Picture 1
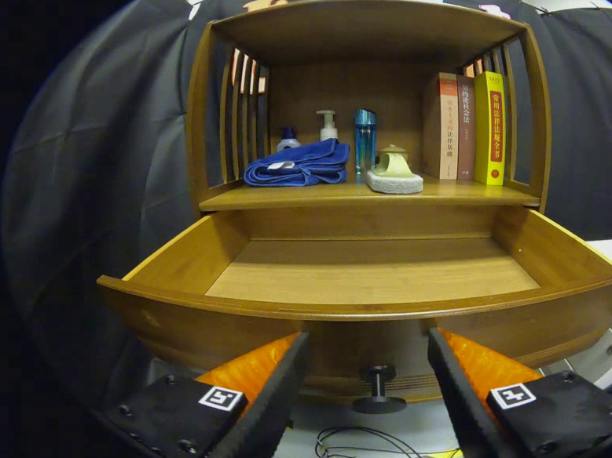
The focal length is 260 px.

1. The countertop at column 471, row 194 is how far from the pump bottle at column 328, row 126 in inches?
17.1 in
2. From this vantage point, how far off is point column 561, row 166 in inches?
25.7 in
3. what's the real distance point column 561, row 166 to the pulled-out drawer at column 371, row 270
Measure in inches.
42.2 in
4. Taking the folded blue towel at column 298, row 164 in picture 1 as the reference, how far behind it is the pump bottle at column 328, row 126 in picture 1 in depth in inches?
6.1 in
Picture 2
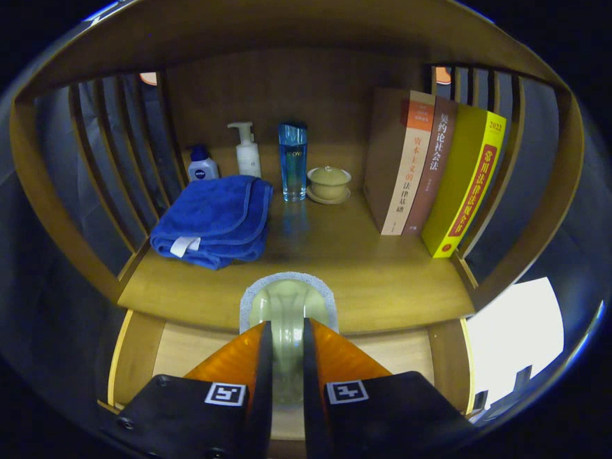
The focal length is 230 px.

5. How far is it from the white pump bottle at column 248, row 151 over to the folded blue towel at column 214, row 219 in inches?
7.3 in
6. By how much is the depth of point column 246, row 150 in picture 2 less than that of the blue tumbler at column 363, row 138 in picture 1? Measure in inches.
7.2 in
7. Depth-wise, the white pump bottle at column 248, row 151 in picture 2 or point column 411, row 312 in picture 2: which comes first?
point column 411, row 312 in picture 2
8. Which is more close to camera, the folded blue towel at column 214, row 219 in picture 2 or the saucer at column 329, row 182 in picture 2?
the folded blue towel
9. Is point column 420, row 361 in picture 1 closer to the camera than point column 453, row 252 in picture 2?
yes
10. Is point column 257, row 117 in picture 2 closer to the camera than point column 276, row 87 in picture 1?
yes
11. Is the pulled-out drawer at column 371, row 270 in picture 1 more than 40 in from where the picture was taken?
no
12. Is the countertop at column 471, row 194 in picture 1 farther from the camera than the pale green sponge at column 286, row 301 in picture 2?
yes
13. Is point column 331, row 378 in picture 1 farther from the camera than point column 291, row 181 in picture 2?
no
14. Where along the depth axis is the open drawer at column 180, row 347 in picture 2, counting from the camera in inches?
12.7 in
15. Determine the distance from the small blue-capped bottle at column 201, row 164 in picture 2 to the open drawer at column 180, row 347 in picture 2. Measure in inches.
16.8 in
